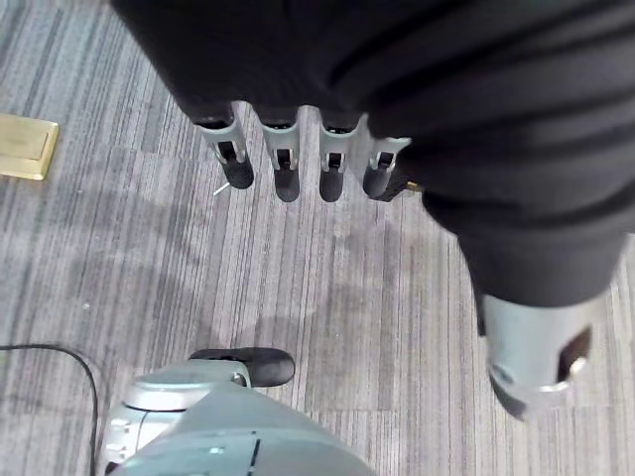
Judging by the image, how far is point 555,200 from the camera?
5.2cm

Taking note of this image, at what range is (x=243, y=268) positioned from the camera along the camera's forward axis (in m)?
0.609

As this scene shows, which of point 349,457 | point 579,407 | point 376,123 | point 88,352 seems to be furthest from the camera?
point 579,407

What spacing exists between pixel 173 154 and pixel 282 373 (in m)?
0.482

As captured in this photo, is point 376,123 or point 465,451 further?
point 465,451

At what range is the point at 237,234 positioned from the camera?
617 millimetres

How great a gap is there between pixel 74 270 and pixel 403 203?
2.159ft

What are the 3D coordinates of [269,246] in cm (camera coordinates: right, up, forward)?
(-10.7, 1.8, 62.3)

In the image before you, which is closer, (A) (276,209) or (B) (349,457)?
(B) (349,457)

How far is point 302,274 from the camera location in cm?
62.6

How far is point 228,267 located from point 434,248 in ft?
1.460

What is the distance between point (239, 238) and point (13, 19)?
0.619 metres

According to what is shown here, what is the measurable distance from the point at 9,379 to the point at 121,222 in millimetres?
325

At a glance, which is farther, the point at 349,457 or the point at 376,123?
the point at 349,457

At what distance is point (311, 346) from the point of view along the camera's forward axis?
0.610 meters

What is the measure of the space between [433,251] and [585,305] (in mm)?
656

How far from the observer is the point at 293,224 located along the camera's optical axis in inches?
25.28

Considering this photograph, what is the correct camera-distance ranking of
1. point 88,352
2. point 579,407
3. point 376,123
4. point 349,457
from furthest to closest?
point 579,407 → point 88,352 → point 349,457 → point 376,123

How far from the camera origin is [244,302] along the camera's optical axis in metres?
0.600

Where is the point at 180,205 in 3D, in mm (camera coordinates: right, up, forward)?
(-279, 98, 610)

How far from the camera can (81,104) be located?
1.973 ft

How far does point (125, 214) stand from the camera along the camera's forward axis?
1.928 feet

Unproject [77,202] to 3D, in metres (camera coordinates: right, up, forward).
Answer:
(-0.451, 0.097, 0.575)
